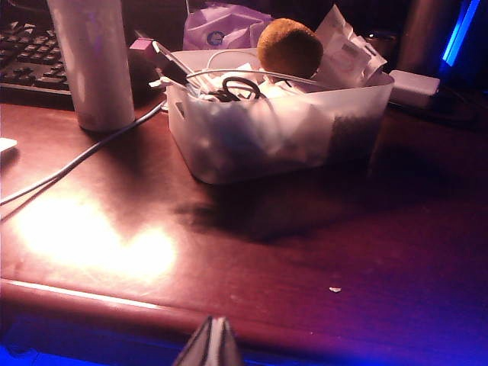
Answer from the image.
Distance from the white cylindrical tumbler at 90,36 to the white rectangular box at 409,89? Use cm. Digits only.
42.8

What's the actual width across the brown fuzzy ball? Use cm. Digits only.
7.1

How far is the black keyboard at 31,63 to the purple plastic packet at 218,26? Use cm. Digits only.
27.3

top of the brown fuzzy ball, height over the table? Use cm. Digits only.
12.3

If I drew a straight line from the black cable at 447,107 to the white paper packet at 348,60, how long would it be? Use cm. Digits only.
24.1

